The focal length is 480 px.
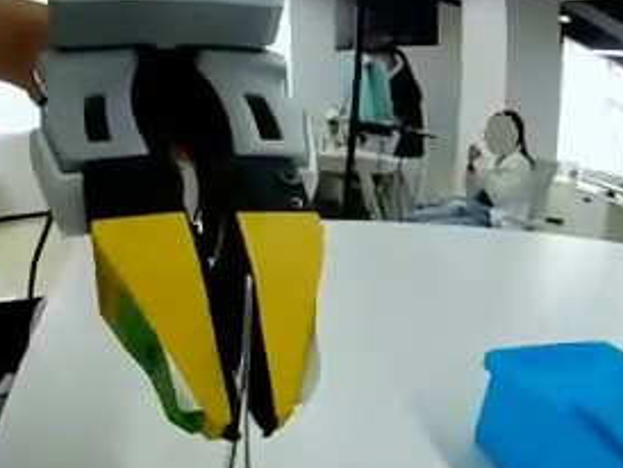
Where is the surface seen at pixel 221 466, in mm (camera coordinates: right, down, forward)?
(-42, 111, 209)

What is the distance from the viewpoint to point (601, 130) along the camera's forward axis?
4738 millimetres

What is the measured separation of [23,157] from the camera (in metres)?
3.856

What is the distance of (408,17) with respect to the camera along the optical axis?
177.0 cm

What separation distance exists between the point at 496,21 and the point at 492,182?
2336 millimetres

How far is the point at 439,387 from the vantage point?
0.997 ft

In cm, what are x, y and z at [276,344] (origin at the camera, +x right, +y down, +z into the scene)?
(-0.7, 2.1, 9.0)

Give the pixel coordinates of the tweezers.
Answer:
(230, 466)

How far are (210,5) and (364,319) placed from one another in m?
0.308

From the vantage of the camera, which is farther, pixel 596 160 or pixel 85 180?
pixel 596 160

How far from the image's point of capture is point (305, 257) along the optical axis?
10.5 centimetres

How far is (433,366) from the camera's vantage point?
1.081ft

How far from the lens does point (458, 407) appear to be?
0.281 meters

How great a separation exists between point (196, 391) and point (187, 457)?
0.161m

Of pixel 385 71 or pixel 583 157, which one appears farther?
pixel 583 157

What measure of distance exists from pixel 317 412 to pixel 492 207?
92.65 inches

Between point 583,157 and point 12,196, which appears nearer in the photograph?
point 12,196

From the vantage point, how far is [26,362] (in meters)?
0.286
